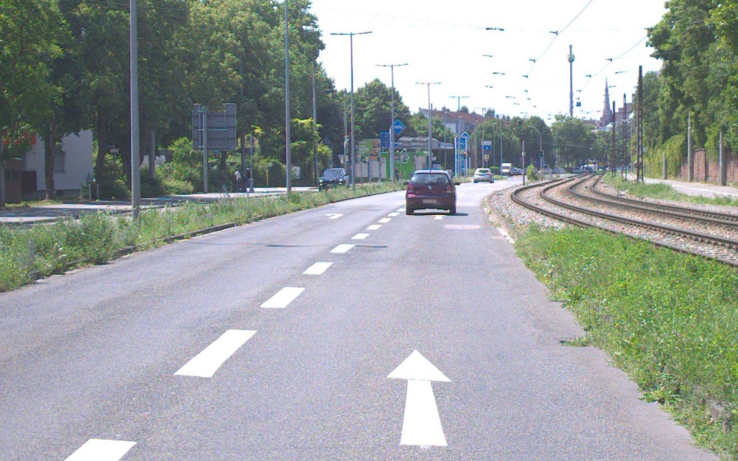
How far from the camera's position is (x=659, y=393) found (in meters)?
12.0

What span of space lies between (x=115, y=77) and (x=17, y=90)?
38.7 ft

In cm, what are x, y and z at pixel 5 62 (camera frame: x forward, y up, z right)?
(6080, 591, -1286)

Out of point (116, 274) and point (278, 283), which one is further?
point (116, 274)

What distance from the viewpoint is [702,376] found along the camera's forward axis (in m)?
11.5

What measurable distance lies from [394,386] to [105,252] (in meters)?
14.5

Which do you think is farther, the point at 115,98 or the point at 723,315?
the point at 115,98

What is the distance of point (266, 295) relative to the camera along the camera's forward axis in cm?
2041

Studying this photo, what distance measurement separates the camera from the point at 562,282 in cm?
2238

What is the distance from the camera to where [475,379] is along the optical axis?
1278cm

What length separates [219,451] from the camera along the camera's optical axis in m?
9.46

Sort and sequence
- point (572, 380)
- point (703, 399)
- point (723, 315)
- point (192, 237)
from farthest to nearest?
point (192, 237), point (723, 315), point (572, 380), point (703, 399)

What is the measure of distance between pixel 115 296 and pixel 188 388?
846 centimetres

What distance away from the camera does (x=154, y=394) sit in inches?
456

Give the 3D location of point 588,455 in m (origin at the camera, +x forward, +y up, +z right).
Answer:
(9.45, -1.23, 1.21)

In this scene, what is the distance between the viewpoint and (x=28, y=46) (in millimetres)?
61794

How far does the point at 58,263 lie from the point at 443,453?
14910 millimetres

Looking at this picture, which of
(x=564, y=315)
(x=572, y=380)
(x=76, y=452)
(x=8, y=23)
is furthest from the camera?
(x=8, y=23)

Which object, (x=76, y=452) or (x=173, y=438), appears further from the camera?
(x=173, y=438)

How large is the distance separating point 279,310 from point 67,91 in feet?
172

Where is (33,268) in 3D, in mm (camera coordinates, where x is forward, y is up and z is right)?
(21848, -478, -4256)

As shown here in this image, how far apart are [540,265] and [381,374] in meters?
13.8

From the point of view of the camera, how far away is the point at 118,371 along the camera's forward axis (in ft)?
43.4
